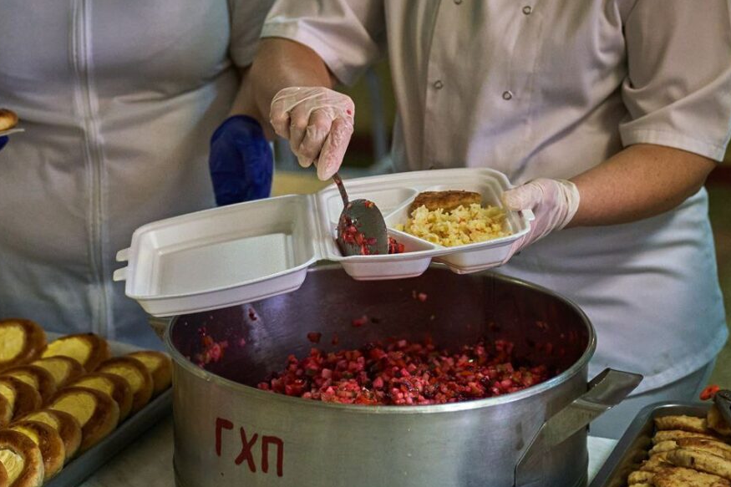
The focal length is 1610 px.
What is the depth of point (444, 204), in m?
1.656
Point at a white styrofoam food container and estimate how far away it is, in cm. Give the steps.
Pixel: (296, 242)
Opposite edges: (114, 276), (530, 213)
Apparent span = √((530 - 114)² + (276 - 213)²) = 421 px
Physical span ≈ 42.4 cm
Distance from the camera = focal length × physical span / apparent span = 1610 × 42.4 / 421 = 162.1 cm
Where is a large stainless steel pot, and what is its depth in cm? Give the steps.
Pixel: (378, 447)
Opposite edges: (177, 439), (637, 380)
Apparent span = √((637 - 177)² + (439 - 380)²) = 464 px
Physical span ≈ 43.4 cm
Distance from the camera = focal length × physical span / apparent span = 1610 × 43.4 / 464 = 150.6 cm
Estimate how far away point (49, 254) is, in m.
2.219
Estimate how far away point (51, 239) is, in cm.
220.8
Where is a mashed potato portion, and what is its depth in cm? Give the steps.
Pixel: (456, 225)
Opposite edges: (397, 226), (505, 223)
Apparent span = √((505 - 397)² + (226 - 223)²) = 108 px
Physical span ≈ 10.9 cm
Distance from the camera = focal length × physical span / apparent span = 1610 × 10.9 / 108 = 162.5 cm
